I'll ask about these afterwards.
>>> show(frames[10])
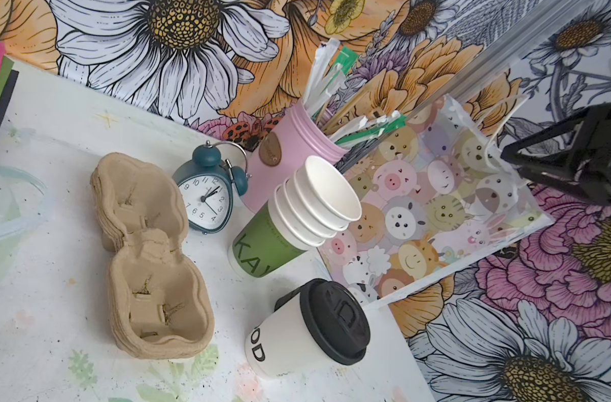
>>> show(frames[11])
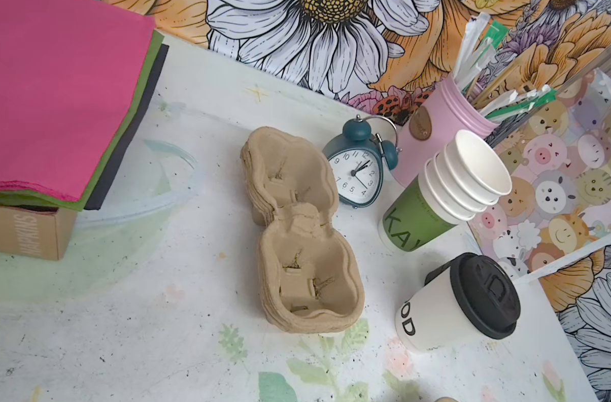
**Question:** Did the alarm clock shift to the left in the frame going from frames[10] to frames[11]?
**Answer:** no

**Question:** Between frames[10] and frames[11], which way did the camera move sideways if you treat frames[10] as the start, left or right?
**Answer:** left

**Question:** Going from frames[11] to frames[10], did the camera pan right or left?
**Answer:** right

